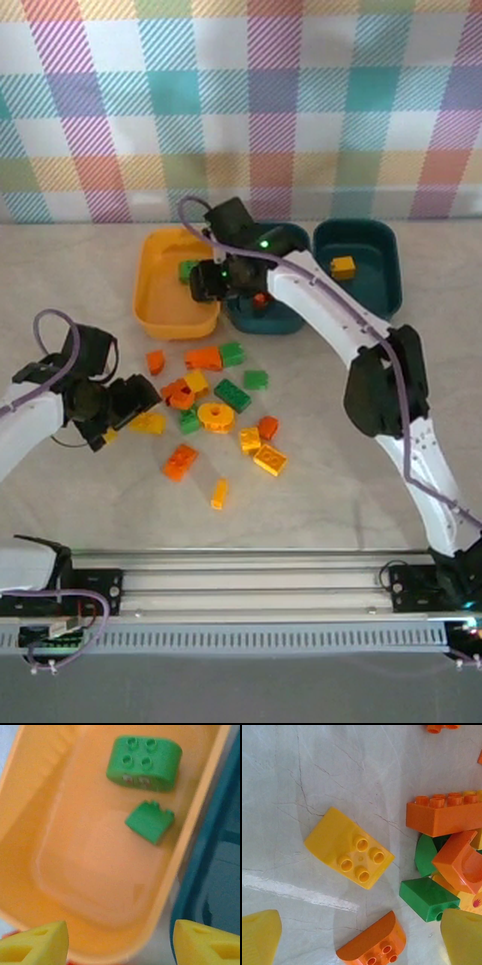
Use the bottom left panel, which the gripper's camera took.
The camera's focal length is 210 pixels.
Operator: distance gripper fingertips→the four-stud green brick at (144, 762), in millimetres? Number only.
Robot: 134
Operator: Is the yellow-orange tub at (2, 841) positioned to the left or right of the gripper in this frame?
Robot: left
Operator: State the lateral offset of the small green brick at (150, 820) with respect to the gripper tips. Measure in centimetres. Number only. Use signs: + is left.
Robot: -2.6
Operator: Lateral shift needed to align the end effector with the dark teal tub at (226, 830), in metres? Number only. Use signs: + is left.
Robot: -0.094
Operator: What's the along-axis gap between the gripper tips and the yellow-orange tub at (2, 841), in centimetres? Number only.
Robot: 11.0
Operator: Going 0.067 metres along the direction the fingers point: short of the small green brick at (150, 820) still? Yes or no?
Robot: Yes
